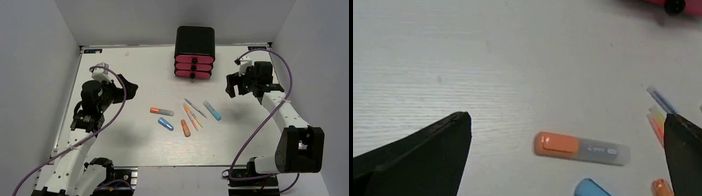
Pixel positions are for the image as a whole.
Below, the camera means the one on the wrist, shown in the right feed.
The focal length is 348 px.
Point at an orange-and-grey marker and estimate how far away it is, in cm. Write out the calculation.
Pixel: (582, 147)
Edge pixels: (580, 161), (583, 139)
Size in the image = √((583 - 580)² + (161 - 139)²) = 22 px
True size ≈ 2.5 cm
Distance from the camera = focal length × true size / size in the image = 348 × 2.5 / 22 = 39.5 cm
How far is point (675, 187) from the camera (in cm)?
13.1
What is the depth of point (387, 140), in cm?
31.5
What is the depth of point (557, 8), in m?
0.44
